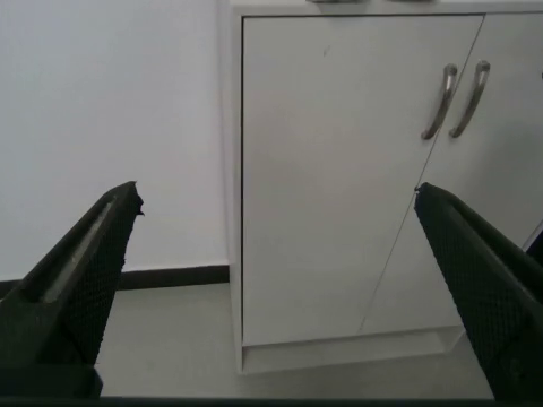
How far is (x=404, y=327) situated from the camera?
0.762m

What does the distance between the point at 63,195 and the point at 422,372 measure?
0.871 m

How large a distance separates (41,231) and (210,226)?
0.362 metres

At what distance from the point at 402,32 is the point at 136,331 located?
0.798 metres

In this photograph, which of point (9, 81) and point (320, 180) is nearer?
point (320, 180)

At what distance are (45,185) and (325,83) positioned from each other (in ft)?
1.935

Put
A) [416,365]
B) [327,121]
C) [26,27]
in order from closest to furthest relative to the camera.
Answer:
1. [327,121]
2. [26,27]
3. [416,365]

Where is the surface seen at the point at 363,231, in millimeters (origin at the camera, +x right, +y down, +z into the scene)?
(131, 40, 538)

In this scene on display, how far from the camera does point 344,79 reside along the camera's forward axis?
376mm

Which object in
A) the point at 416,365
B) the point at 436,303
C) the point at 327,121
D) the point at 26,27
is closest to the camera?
the point at 327,121

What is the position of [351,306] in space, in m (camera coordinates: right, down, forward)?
(0.145, 0.190, 0.681)

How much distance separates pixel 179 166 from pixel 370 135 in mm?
409

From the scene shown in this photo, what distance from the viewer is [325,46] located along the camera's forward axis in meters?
0.349

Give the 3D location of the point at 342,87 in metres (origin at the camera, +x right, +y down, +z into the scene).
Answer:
(0.071, -0.118, 0.381)

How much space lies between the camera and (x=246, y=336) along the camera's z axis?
0.685 meters

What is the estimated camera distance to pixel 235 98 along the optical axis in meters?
0.359

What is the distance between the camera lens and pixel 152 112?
63.5 cm

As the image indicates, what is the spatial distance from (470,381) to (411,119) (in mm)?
715

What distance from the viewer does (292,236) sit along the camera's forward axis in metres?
0.515

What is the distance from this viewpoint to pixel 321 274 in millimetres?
592

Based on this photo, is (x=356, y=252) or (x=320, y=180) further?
(x=356, y=252)

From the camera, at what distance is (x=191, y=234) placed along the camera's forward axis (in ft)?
2.725

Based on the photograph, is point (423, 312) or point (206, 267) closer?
point (423, 312)
